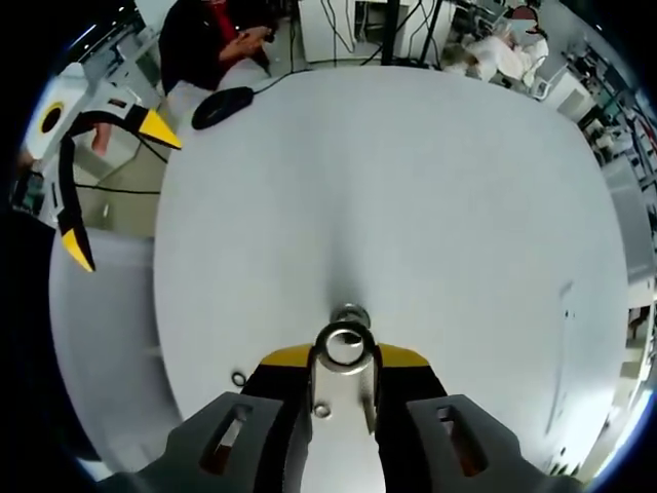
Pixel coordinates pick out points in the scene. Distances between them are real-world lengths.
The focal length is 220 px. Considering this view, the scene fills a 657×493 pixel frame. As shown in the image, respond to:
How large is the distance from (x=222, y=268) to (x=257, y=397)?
0.186 metres

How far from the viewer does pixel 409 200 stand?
0.723ft

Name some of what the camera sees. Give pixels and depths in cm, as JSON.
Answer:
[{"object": "large steel washer", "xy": [344, 344], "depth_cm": 19.2}]

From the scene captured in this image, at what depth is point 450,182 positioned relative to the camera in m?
0.225

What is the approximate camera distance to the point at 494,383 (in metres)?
0.172

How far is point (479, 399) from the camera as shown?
16.9 cm

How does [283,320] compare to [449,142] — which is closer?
[283,320]

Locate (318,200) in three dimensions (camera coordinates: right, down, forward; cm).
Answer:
(-1.8, -5.3, 22.3)

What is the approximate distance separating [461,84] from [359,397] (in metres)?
0.515

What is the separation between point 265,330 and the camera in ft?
0.648

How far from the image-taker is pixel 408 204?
0.219 meters

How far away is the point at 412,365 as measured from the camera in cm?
8.1

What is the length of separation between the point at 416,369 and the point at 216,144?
33.4cm

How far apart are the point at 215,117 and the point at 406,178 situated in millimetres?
286

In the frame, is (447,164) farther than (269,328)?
Yes

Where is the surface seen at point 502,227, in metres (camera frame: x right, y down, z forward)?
(0.206, -0.029, 0.211)

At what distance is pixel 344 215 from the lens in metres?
0.219
